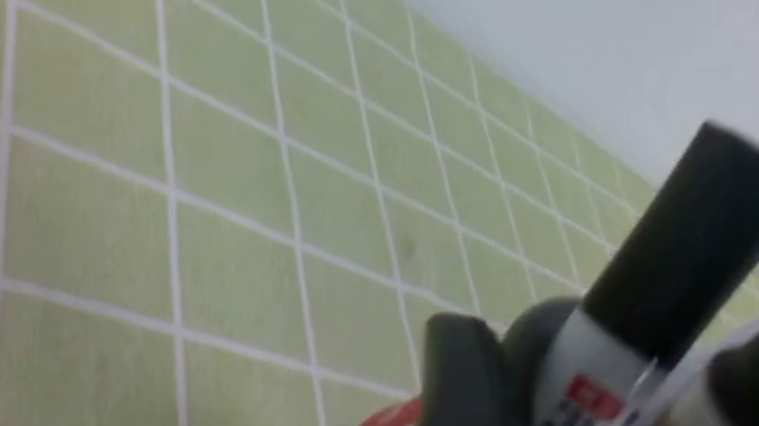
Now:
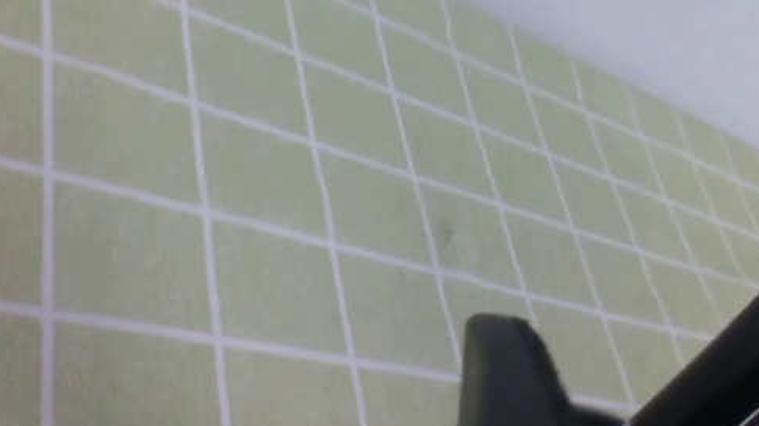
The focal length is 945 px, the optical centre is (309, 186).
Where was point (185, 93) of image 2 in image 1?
[155, 64]
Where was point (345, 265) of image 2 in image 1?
[309, 267]
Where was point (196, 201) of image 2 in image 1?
[162, 179]
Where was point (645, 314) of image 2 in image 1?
hidden
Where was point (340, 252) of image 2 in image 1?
[305, 253]
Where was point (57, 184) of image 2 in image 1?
[13, 139]
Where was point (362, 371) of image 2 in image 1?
[324, 382]
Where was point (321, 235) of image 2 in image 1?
[287, 233]
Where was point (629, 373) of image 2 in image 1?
hidden
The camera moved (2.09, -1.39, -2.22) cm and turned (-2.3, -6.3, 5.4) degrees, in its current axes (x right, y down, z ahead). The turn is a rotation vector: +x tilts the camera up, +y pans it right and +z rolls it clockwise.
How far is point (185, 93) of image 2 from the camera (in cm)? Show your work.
In image 1: (155, 64)
Lens distortion: small
With the camera's turn undone = (155, 64) rotated by (2.3, 6.3, -5.4) degrees = (247, 37)
Shift in x = 247 - 185 = 62 px
Pixels from centre = 247 - 309 = -62 px
Depth = (focal length · move right - pixels from centre · move ahead) / shift = (945 · 2.09 - (-62) · (-2.22)) / 62 = (1975.05 - 137.64) / 62 = 1837.41 / 62 = 29.6 cm
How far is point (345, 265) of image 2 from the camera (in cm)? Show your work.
In image 1: (309, 267)
Lens distortion: small
With the camera's turn undone = (309, 267) rotated by (2.3, 6.3, -5.4) degrees = (419, 224)
Shift in x = 419 - 345 = 74 px
Pixels from centre = 419 - 309 = 110 px
Depth = (focal length · move right - pixels from centre · move ahead) / shift = (945 · 2.09 - 110 · (-2.22)) / 74 = (1975.05 - (-244.2)) / 74 = 2219.25 / 74 = 30.0 cm
